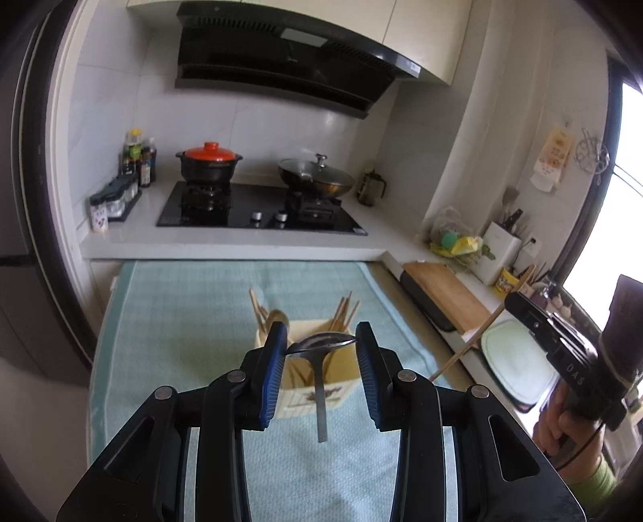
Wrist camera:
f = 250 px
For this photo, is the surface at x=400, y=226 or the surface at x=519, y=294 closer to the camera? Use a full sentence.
In the depth comparison of the surface at x=400, y=226 and the surface at x=519, y=294, the closer one is the surface at x=519, y=294.
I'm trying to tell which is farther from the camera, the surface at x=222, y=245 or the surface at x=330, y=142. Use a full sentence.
Depth comparison of the surface at x=222, y=245 and the surface at x=330, y=142: the farther is the surface at x=330, y=142.
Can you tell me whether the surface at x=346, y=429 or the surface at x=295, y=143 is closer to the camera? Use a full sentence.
Of the two, the surface at x=346, y=429 and the surface at x=295, y=143, the one nearest the camera is the surface at x=346, y=429.
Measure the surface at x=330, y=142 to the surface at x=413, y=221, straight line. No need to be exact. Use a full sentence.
The actual distance between the surface at x=330, y=142 and the surface at x=413, y=221 is close to 22 inches.
